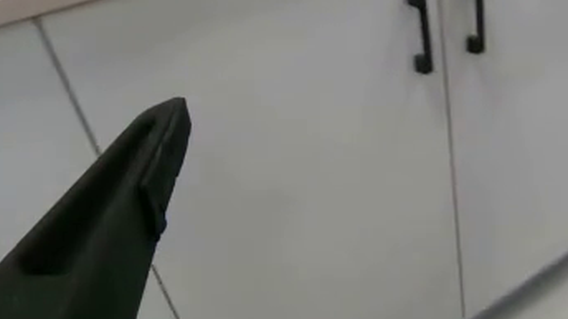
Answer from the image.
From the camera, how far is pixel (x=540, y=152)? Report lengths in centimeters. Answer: around 79.6 cm
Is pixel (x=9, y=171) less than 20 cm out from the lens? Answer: nope
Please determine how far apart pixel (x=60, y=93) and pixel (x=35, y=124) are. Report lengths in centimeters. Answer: around 3.3 cm
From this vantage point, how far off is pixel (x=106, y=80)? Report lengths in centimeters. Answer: around 48.9 cm
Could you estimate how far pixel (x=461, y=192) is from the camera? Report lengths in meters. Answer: around 0.748 m
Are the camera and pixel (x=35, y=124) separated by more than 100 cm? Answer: nope
